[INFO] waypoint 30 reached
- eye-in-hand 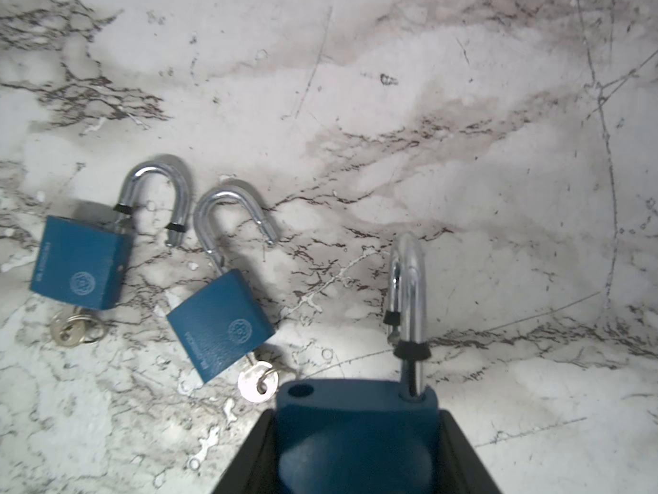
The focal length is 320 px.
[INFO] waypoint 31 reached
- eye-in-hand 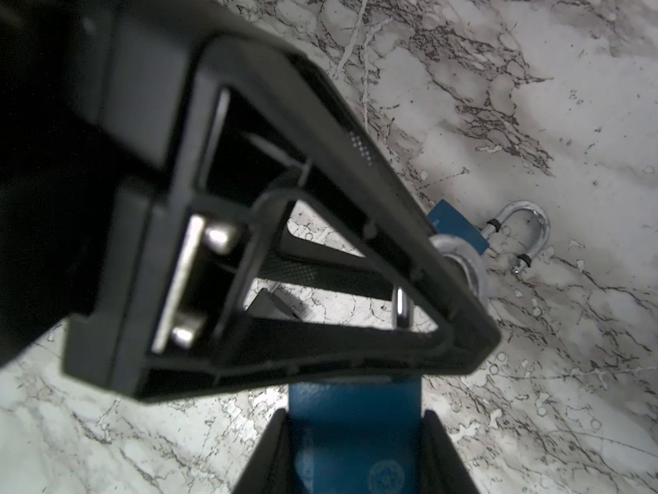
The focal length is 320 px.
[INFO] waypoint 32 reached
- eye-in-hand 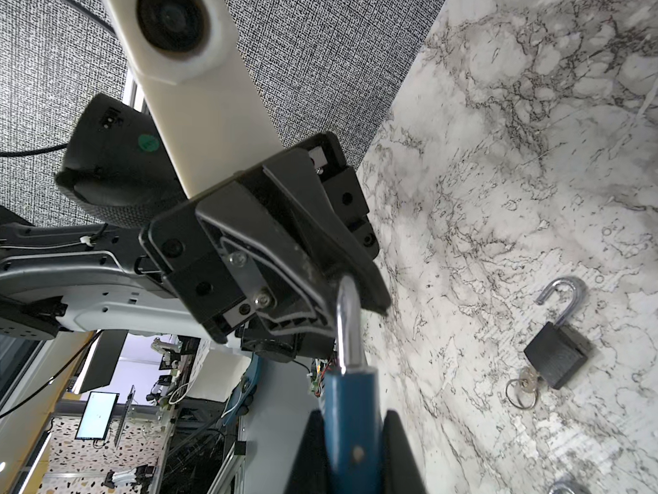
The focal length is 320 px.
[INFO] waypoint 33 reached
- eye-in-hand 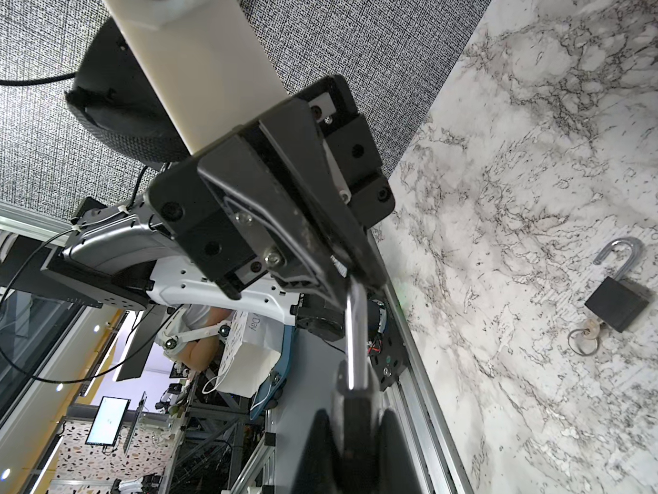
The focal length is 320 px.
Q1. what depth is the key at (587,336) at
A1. 0.24 meters from the camera.

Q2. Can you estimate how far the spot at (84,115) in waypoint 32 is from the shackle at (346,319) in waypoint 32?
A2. Best guess: 0.19 meters.

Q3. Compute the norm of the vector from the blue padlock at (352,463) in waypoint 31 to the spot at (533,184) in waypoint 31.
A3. About 0.18 meters apart.

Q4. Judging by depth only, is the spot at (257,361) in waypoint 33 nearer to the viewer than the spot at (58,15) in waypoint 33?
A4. No

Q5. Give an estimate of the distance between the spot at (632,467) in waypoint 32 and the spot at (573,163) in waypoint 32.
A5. That's roughly 0.19 meters.

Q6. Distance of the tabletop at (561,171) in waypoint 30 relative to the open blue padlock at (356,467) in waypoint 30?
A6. The distance is about 0.15 meters.

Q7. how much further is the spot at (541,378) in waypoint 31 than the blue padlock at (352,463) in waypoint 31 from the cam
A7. I'd say 0.09 meters.

